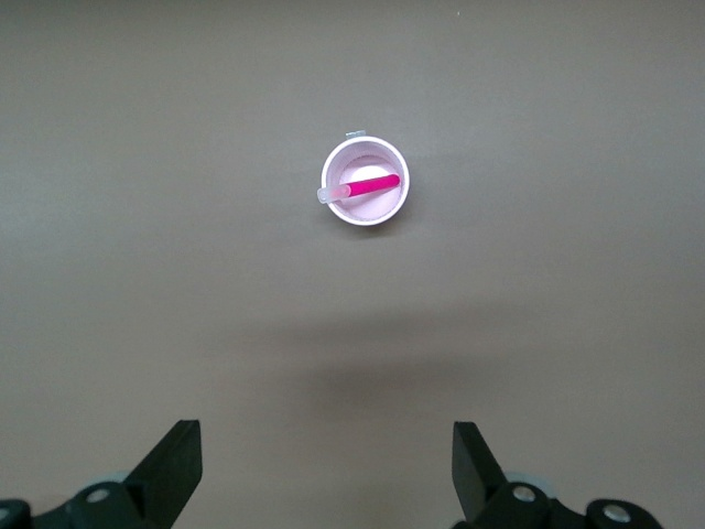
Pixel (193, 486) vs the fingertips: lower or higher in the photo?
lower

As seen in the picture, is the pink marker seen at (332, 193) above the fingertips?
yes

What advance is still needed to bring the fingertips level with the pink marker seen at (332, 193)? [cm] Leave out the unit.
28.1

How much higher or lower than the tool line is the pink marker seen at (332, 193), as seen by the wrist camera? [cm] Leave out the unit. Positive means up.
11.5

